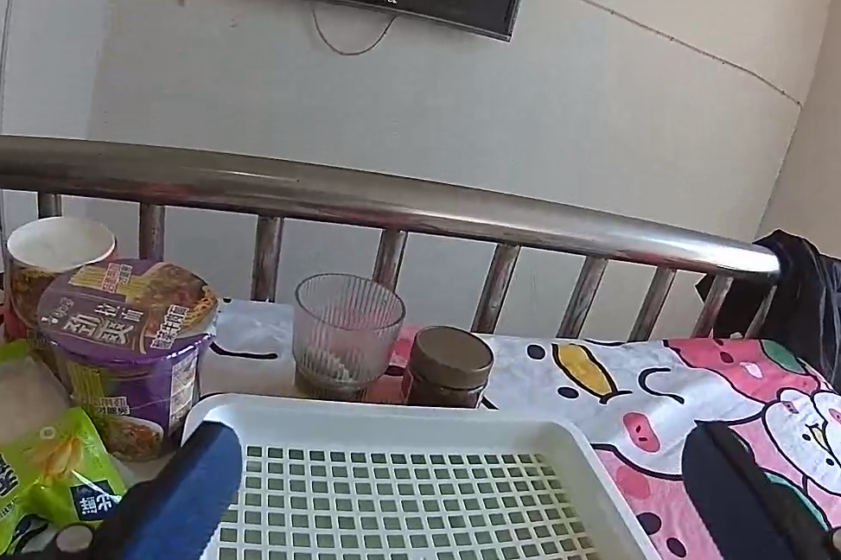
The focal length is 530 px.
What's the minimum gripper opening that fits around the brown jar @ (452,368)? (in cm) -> Approximately 6.8 centimetres.
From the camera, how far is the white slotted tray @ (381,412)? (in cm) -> Approximately 39.7 centimetres.
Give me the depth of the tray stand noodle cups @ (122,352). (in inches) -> Approximately 10.6 inches.
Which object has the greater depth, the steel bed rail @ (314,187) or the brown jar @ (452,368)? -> The steel bed rail.
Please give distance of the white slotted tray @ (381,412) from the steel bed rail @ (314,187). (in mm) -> Approximately 260 millimetres.
